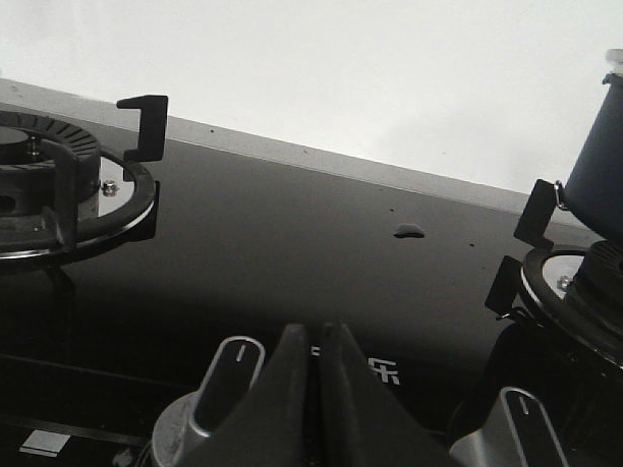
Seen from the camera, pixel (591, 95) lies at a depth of 531 millimeters.
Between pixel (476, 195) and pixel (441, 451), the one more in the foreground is pixel (441, 451).
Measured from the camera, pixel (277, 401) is 74 millimeters away.
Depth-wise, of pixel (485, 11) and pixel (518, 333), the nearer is pixel (518, 333).
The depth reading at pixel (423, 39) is 513 millimeters.
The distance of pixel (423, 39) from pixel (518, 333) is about 336 millimeters.
